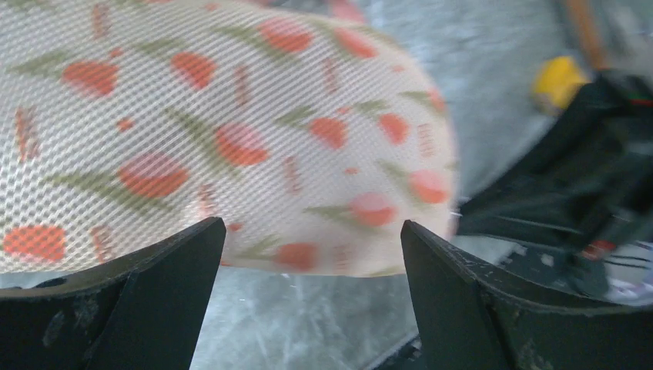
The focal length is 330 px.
* **nearest pick (point (x=544, y=75), point (x=437, y=229)):** point (x=437, y=229)
* **which nearer point (x=457, y=287) vs point (x=476, y=240):** point (x=457, y=287)
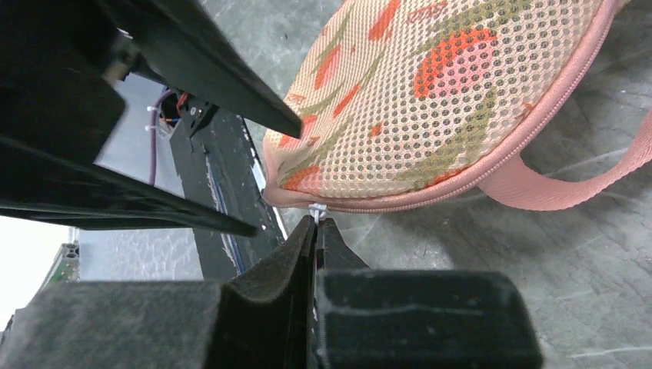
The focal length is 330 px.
* **nearest pick (point (x=417, y=177), point (x=215, y=260)):** point (x=417, y=177)
* **which nearer point (x=80, y=90) vs point (x=156, y=286):** point (x=156, y=286)
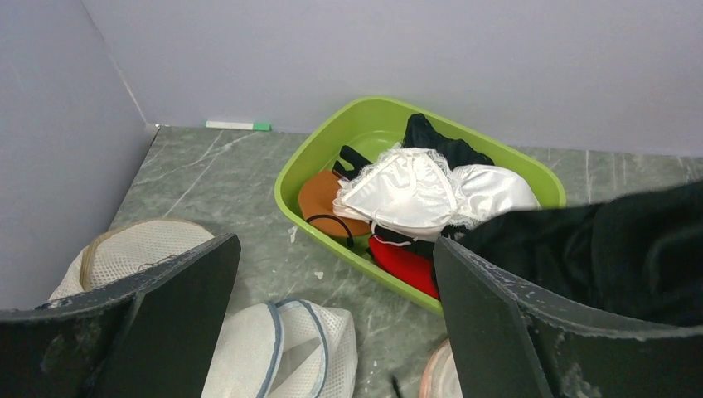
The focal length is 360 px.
* **nearest pick (point (x=113, y=99), point (x=137, y=259)):** point (x=137, y=259)
* **which nearer point (x=230, y=358) vs point (x=378, y=191):** point (x=230, y=358)
